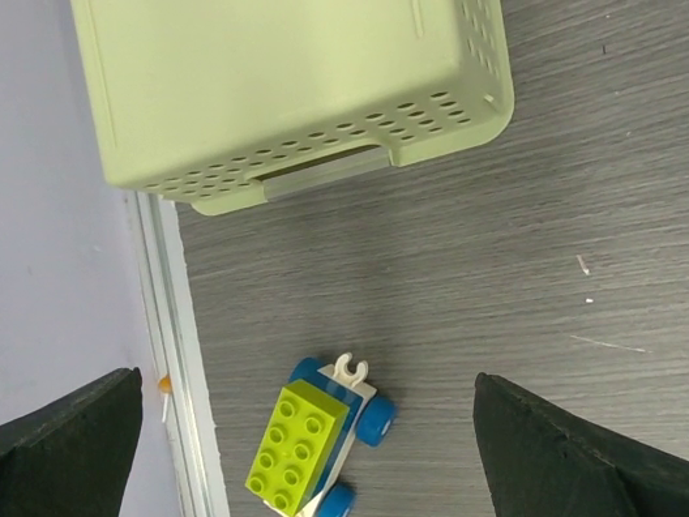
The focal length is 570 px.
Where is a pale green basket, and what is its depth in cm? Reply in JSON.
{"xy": [248, 90], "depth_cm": 25.2}
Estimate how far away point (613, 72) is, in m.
0.26
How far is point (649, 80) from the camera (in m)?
0.25
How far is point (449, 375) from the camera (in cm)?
31.3
